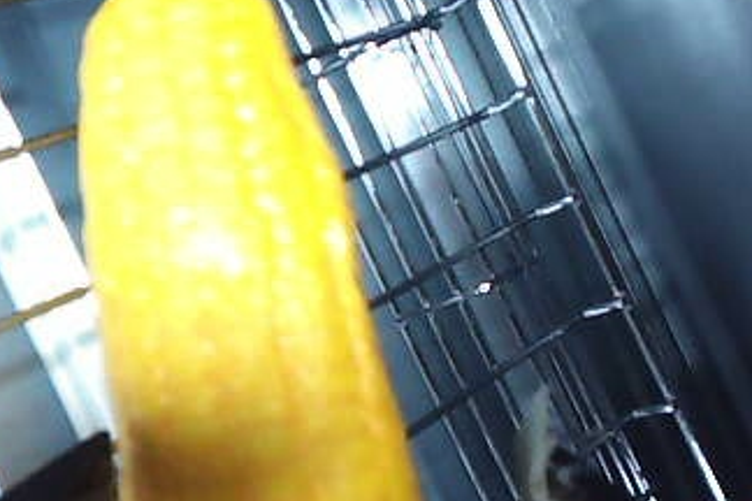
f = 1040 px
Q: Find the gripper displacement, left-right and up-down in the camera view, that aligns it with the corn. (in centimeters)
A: left by 0.9 and up by 1.2
